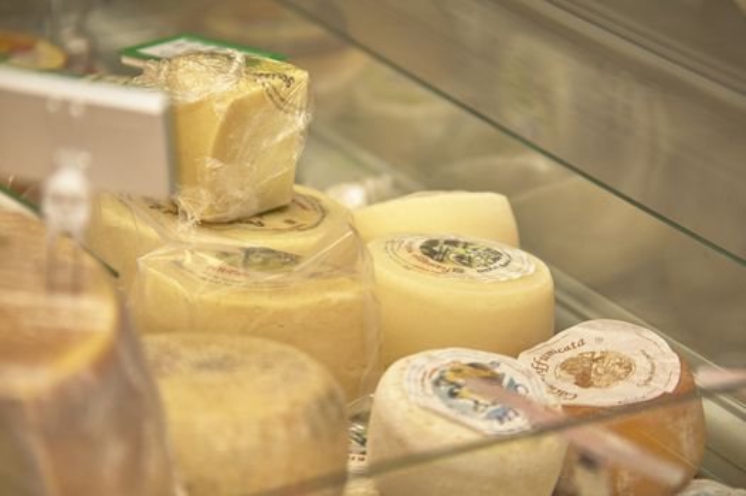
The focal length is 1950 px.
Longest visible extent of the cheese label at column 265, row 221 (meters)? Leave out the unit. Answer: 0.14
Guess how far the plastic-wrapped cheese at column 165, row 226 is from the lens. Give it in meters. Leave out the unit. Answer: 1.32
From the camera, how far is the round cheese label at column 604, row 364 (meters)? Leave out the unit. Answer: 1.29
